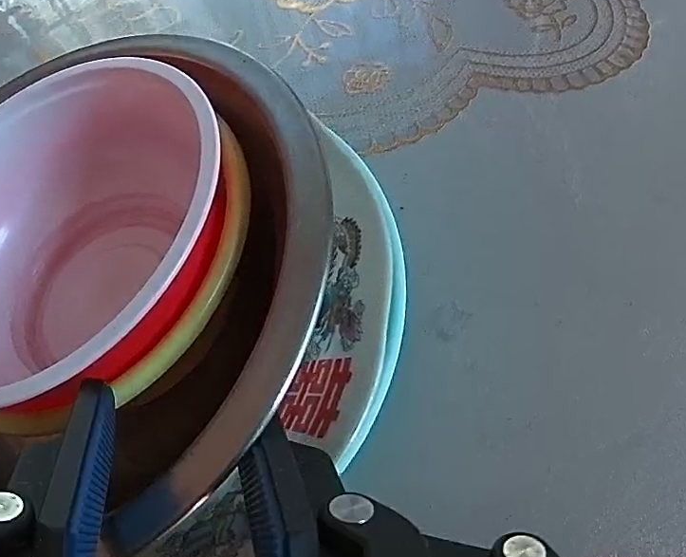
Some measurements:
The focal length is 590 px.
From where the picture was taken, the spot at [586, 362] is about 0.17 m away.
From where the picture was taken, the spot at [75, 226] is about 0.17 m away.
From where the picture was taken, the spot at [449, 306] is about 0.19 m away.
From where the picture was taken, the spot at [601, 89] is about 0.22 m away.
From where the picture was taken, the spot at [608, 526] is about 0.14 m away.
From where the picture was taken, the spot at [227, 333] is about 0.13 m away.
